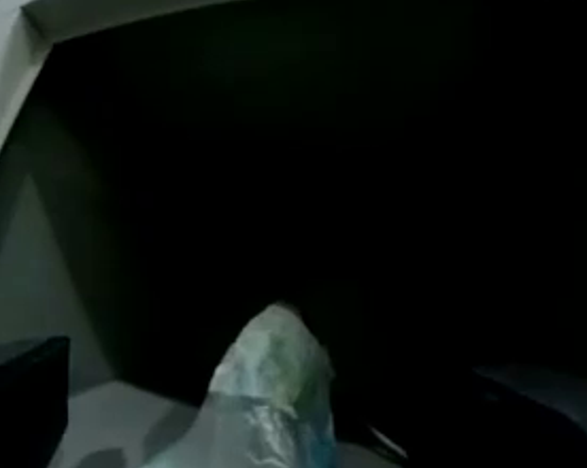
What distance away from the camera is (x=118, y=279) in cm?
22.0

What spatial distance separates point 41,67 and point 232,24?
10.2 cm

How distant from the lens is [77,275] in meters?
0.181

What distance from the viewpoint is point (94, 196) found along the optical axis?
18.5 cm

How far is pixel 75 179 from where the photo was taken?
16.8 cm

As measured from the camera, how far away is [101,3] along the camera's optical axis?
0.343ft

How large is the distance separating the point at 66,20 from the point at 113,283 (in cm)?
17.9

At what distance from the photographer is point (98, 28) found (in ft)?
0.372

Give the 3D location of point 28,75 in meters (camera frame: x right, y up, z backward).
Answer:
(-0.128, 0.076, -0.112)

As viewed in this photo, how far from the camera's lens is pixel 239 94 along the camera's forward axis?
16.0 cm

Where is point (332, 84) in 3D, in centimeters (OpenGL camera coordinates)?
(2.1, 7.3, -14.8)

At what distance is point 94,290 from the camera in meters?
0.198

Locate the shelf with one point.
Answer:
[90, 424]
